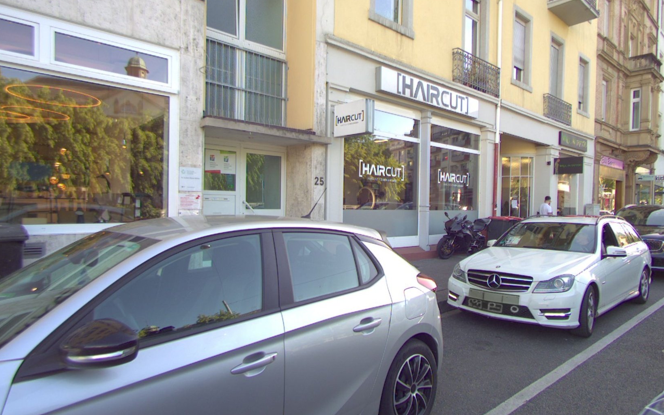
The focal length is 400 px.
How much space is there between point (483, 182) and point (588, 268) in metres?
7.44

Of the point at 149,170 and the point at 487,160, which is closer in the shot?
the point at 149,170

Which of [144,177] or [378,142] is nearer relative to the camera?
[144,177]

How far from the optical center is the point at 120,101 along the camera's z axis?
354 inches

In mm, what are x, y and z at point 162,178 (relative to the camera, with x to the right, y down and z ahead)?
(-2697, -446, 6440)

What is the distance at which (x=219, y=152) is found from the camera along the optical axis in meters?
7.40

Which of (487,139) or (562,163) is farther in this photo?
(562,163)

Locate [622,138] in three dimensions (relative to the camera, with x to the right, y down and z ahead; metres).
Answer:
(14.74, -3.37, 20.38)

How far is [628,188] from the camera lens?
21.3 metres

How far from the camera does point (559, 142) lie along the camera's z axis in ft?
50.5

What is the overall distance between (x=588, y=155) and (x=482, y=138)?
857 cm

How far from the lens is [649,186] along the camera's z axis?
25394 millimetres

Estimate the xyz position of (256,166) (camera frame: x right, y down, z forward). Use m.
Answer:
(-1.78, -0.91, 9.45)

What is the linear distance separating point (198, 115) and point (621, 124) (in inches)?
858

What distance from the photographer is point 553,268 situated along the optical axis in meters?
4.85

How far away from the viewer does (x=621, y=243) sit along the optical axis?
6175mm

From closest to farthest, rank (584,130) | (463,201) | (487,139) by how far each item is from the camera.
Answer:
(487,139)
(463,201)
(584,130)

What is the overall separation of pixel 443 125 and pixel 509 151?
14.8 feet

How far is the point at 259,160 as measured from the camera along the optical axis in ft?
30.1

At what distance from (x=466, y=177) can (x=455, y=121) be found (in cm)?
158

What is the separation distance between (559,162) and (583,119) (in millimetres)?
3183

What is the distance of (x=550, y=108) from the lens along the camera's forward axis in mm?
14624

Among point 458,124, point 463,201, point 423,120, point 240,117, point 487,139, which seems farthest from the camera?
point 463,201
